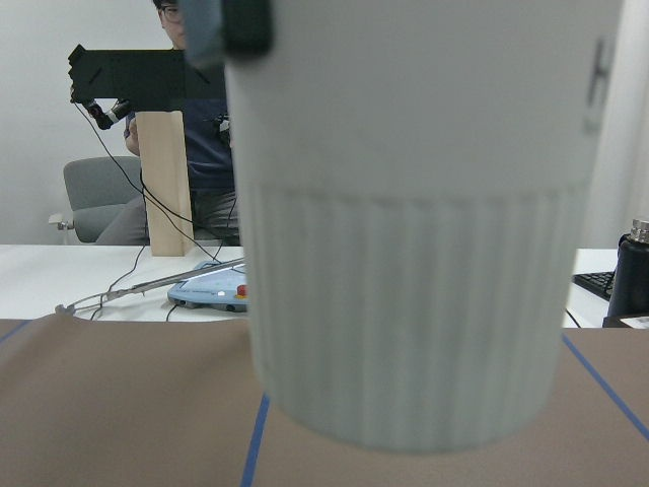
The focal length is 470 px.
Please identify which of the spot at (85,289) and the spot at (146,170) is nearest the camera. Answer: Going with the spot at (85,289).
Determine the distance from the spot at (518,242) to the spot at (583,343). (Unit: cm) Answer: Somewhere around 60.1 cm.
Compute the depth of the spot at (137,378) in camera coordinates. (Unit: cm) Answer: That's 57.3 cm.
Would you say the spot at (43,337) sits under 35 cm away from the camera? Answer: nope
